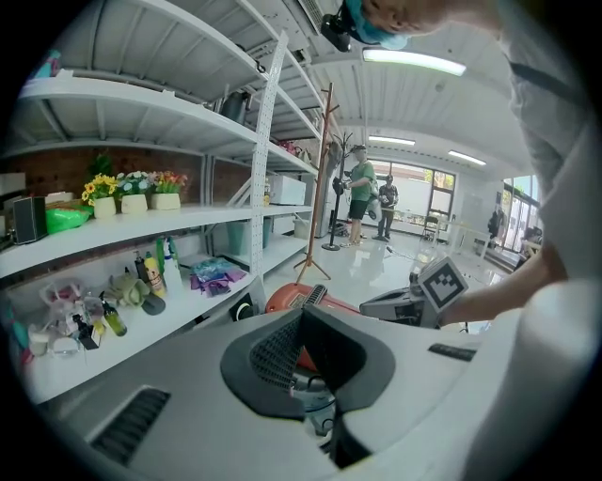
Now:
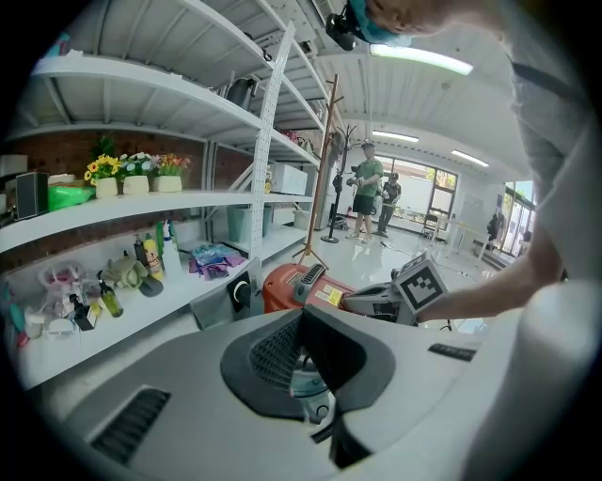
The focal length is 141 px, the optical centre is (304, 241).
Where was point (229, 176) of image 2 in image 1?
[228, 188]
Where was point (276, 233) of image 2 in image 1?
[276, 243]
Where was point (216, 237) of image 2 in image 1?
[217, 250]
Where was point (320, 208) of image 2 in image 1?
[319, 216]
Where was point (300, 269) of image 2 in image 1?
[301, 289]
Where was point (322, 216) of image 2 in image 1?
[322, 223]
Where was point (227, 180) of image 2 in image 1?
[225, 193]
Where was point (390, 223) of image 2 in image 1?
[391, 227]
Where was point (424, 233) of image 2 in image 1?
[425, 235]
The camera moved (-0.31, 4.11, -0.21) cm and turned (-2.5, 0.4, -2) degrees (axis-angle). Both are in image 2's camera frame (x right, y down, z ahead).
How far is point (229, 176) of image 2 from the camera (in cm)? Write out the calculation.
Match in image 1: (228, 188)
Lens distortion: too large to triangulate
Depth ≈ 122.5 cm
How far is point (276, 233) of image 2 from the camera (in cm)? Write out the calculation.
Match in image 1: (276, 243)
Lens distortion: small
With the camera's turn undone = (276, 243) rotated by (2.5, -0.4, 2) degrees = (275, 236)
Parallax in y = 236 - 233 = 3 px, too small to triangulate
Depth ≈ 155.5 cm
